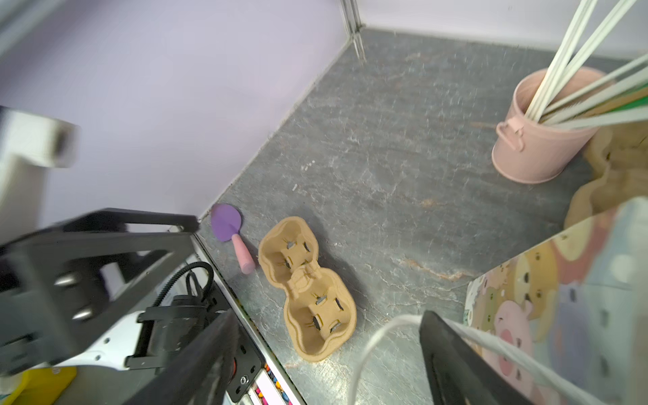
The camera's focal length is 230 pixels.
Between point (x=238, y=166) and point (x=330, y=215), the one that lies farther from the camera is point (x=238, y=166).
The depth of point (x=532, y=20) is 44 centimetres.
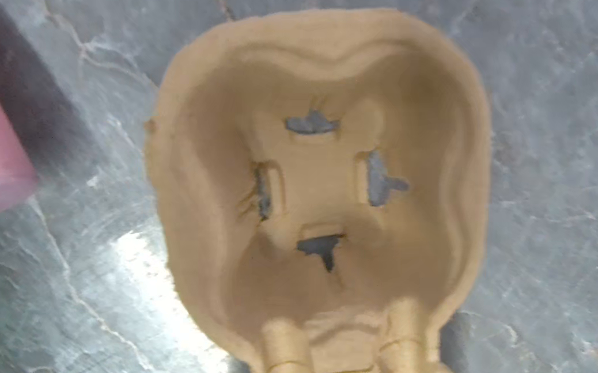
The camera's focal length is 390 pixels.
Between point (x=434, y=200) and point (x=234, y=40), the one that lies farther from the camera is point (x=434, y=200).
The depth of point (x=324, y=278) is 15 centimetres.
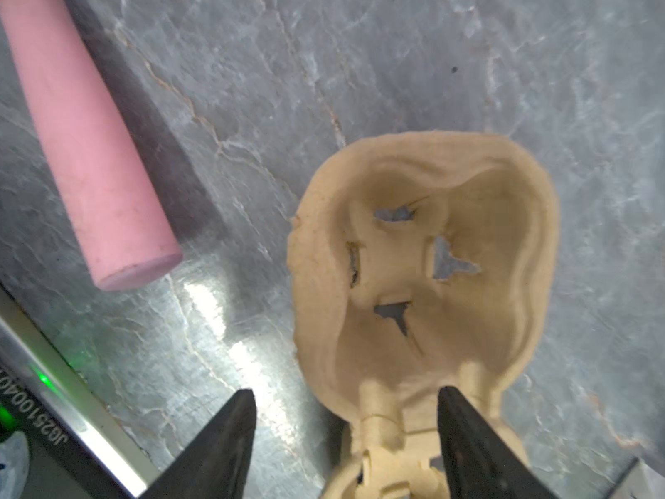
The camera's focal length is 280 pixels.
Between point (x=477, y=72) and point (x=61, y=420), the one that lies farther from the camera is point (x=477, y=72).
The depth of point (x=193, y=144) is 12 centimetres.
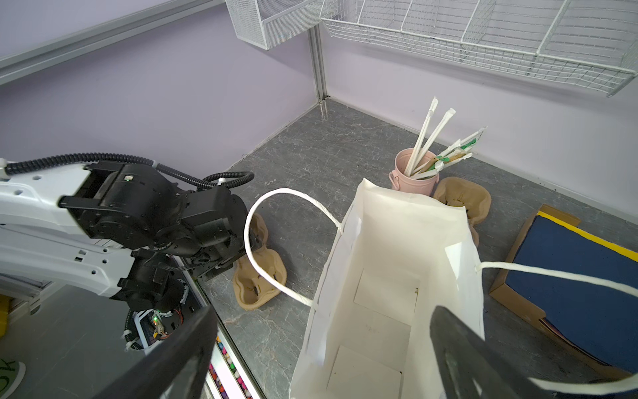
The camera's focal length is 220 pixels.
Between point (x=230, y=158) and point (x=467, y=257), the one that lies farther from the camera is point (x=230, y=158).
The depth of point (x=204, y=132) is 69 centimetres.
